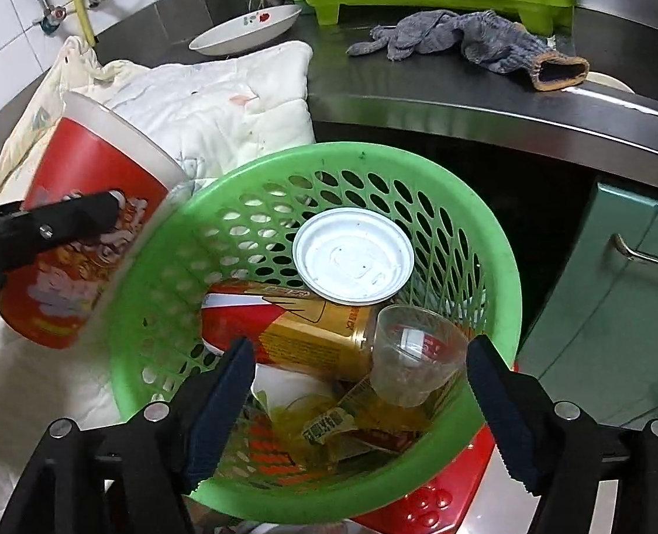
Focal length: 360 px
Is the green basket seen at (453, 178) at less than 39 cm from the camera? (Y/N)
Y

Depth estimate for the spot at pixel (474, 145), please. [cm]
about 27.2 cm

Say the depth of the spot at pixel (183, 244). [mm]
about 283 mm

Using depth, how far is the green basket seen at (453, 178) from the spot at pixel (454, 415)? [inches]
about 6.1 in

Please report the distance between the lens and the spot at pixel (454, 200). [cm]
about 22.5 cm

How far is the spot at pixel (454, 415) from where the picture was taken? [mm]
about 148 mm

